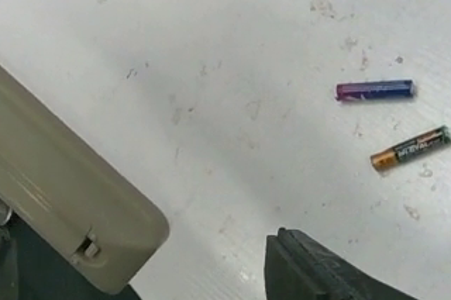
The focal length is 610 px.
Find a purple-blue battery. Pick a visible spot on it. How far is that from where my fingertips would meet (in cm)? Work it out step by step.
Where the fingertips would meet: pixel (139, 235), depth: about 14.9 cm
Purple-blue battery: pixel (378, 89), depth: about 35.5 cm
Forward = object depth - fingertip depth = 35.5 - 14.9 = 20.6 cm
Right of the fingertips: about 13.4 cm
Down from the fingertips: about -5.9 cm
Straight-line distance = sqrt(forward^2 + right^2 + down^2) = sqrt(20.6^2 + 13.4^2 + (-5.9)^2) = 25.3 cm
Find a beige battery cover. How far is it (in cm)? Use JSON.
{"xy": [100, 223], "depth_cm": 21.4}
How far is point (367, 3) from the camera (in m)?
0.383
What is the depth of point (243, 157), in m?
0.402
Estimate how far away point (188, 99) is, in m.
0.440
